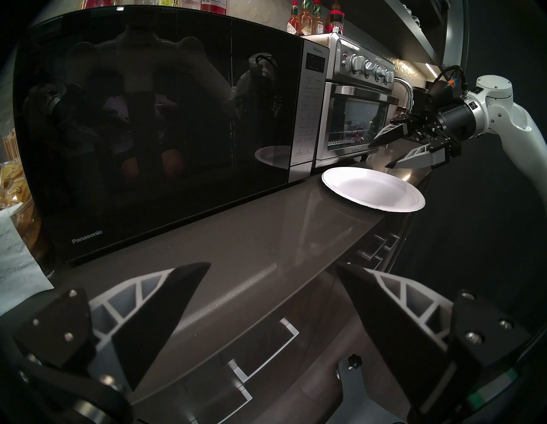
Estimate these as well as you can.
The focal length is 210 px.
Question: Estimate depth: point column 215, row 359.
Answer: Estimated at 18.2 cm.

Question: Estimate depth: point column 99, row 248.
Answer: Estimated at 25.0 cm.

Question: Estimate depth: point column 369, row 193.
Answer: Estimated at 50.5 cm.

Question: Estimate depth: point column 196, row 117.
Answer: Estimated at 27.5 cm.

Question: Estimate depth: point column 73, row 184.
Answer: Estimated at 20.0 cm.

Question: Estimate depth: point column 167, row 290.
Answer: Estimated at 8.2 cm.

